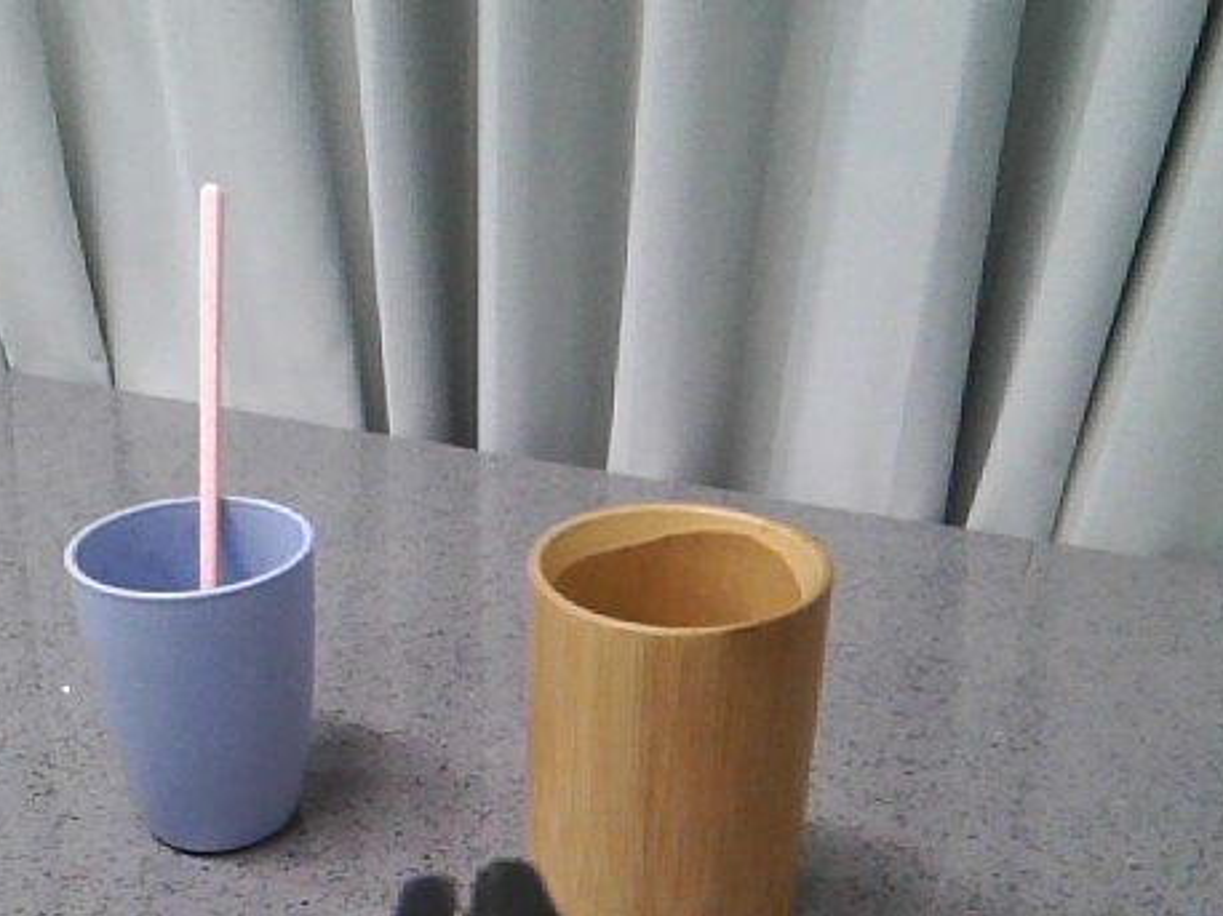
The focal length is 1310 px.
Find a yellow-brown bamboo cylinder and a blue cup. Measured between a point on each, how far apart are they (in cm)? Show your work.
Yellow-brown bamboo cylinder: pixel (650, 706), depth ≈ 32.1 cm
Blue cup: pixel (206, 668), depth ≈ 40.0 cm
Gap across the image ≈ 12.4 cm
Depth gap = 40.0 − 32.1 = 7.9 cm
Total distance = √(gap across the image² + depth gap²) = √(12.4² + 7.9²) = 14.7 cm
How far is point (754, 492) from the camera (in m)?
0.76
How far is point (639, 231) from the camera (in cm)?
70.7
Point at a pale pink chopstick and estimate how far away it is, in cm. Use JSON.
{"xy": [212, 188], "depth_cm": 44.7}
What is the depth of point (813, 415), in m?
0.71
